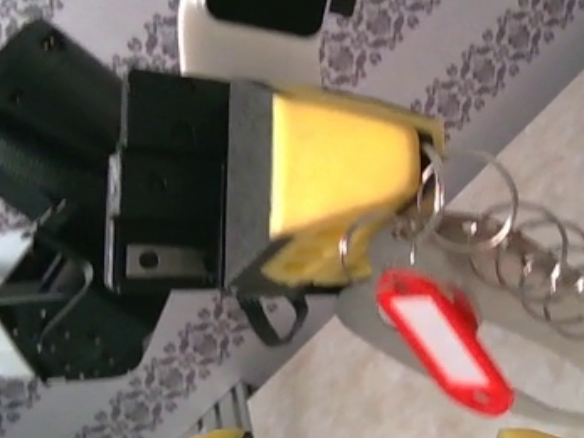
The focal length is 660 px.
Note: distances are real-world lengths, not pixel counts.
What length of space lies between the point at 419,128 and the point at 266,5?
3.52 inches

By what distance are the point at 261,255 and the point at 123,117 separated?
6.7cm

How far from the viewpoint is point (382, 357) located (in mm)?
662

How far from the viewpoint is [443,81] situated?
778 mm

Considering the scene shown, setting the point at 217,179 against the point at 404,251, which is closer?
the point at 404,251

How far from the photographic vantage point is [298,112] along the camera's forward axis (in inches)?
6.28

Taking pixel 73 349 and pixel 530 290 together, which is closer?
pixel 530 290

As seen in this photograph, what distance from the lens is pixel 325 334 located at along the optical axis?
77.9 cm

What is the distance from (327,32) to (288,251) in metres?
0.61

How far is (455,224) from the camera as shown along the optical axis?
16.3cm

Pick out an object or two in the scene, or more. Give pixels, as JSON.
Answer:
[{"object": "keyring", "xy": [448, 344]}]

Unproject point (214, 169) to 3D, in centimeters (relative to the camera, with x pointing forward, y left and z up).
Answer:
(21.1, 2.4, 1.6)

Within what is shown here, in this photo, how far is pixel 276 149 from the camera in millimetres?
162

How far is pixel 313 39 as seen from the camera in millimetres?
229

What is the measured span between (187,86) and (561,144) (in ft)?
1.88

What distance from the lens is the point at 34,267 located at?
327 millimetres

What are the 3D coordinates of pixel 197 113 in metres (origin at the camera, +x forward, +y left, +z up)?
(0.208, 0.028, 0.032)

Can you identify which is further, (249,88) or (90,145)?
(90,145)
